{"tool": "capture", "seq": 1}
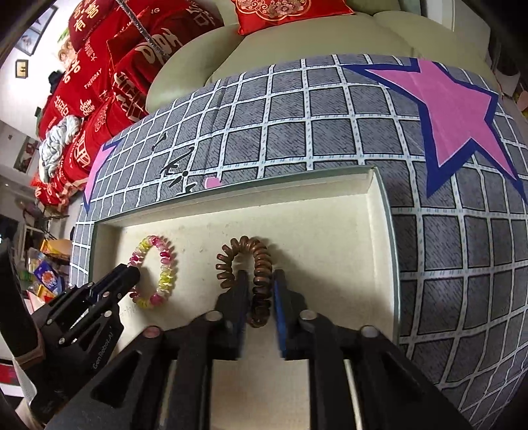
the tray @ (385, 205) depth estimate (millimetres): 87
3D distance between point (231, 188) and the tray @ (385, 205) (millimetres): 90
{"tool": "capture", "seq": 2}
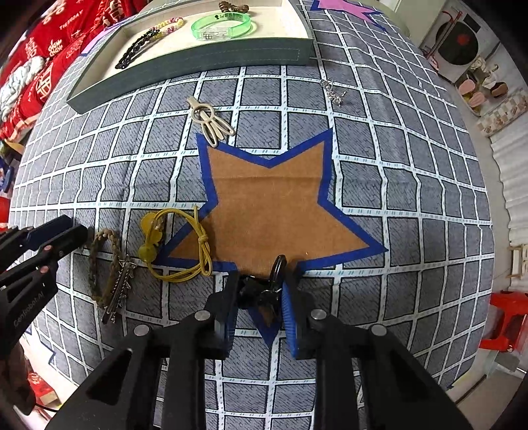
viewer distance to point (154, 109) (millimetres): 141
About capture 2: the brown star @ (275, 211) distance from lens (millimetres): 125
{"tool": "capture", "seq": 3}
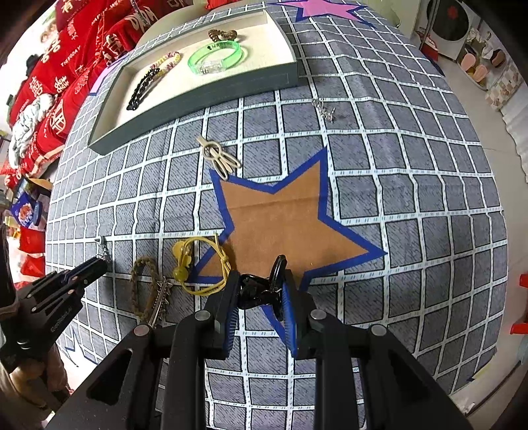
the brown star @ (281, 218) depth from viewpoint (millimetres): 160
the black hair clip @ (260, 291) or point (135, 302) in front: black hair clip @ (260, 291)
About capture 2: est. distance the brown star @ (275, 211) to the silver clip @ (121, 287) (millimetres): 123
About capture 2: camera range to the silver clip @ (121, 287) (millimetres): 119
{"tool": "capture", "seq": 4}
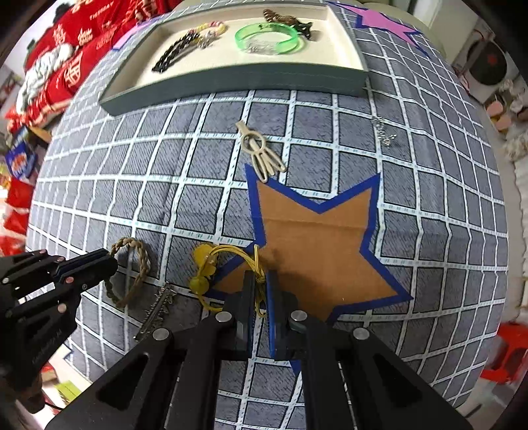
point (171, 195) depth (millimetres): 164
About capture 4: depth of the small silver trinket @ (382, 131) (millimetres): 154
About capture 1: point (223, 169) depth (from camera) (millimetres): 172
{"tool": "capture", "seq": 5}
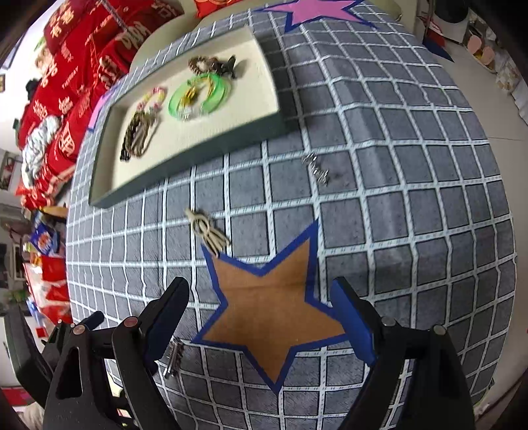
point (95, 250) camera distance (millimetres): 255
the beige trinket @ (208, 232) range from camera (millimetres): 182
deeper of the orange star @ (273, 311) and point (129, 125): point (129, 125)
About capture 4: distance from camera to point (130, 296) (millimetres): 149
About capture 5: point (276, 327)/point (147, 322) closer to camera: point (147, 322)
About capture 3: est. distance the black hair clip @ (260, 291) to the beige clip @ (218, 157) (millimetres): 124
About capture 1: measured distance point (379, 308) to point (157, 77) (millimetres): 727
